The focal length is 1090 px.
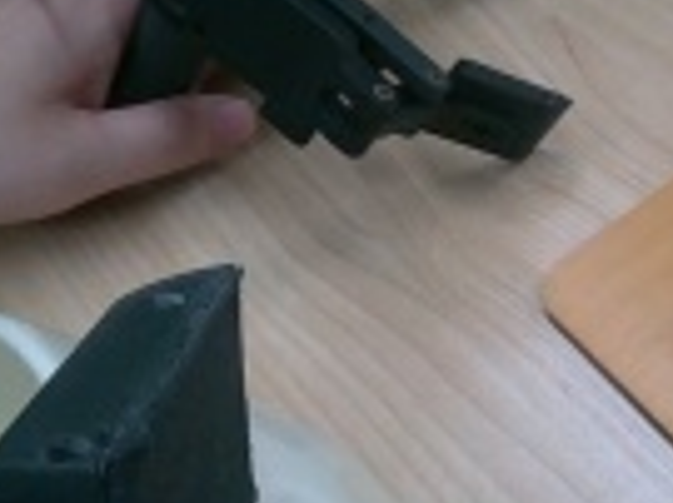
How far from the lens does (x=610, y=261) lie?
0.29 meters

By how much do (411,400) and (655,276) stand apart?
0.07 m

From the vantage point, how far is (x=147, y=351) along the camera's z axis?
0.279 ft

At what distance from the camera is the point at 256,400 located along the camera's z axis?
0.30 m

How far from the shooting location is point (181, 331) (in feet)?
0.29

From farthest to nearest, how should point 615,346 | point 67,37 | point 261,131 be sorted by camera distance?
1. point 261,131
2. point 67,37
3. point 615,346

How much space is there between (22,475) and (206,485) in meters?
0.02

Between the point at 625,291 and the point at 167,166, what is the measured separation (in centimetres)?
14.6

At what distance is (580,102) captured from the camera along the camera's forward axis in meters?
0.33

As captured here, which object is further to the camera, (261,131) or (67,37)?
(261,131)

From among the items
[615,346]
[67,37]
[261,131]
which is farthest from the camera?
[261,131]

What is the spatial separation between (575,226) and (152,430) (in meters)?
0.24

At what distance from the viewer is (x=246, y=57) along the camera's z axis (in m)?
0.29

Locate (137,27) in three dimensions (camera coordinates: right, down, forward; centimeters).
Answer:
(-5.8, -6.7, 33.5)

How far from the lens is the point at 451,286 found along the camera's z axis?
305mm

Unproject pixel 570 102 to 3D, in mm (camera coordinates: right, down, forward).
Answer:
(69, -43, 311)

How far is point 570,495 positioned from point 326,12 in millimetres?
135

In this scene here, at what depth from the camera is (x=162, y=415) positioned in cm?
7.8

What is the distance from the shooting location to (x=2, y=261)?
369 millimetres

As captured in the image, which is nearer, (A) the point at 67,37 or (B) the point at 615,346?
(B) the point at 615,346

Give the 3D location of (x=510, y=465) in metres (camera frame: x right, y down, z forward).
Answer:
(0.044, 0.053, 0.266)

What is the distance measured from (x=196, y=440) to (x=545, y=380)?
0.20 m
